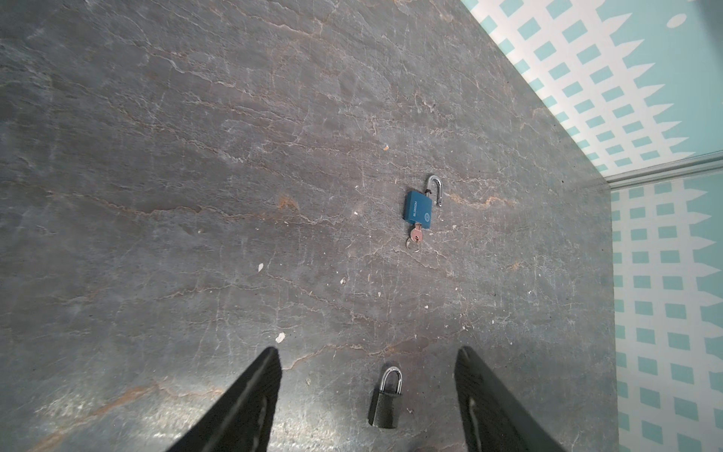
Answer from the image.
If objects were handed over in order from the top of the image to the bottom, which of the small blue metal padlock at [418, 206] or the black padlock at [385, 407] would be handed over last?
the black padlock

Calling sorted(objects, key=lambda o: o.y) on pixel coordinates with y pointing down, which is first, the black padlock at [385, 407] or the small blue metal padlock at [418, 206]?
the small blue metal padlock

